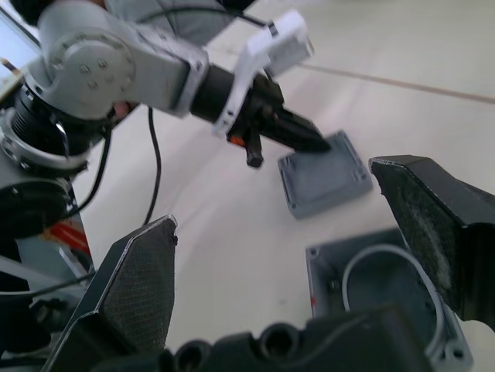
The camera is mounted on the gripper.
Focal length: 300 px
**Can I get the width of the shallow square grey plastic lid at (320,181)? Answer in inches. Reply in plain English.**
The estimated width of the shallow square grey plastic lid at (320,181) is 3 in.

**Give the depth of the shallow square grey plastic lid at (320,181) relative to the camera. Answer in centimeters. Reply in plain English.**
Along the camera's viewing axis, the shallow square grey plastic lid at (320,181) is 27 cm out.

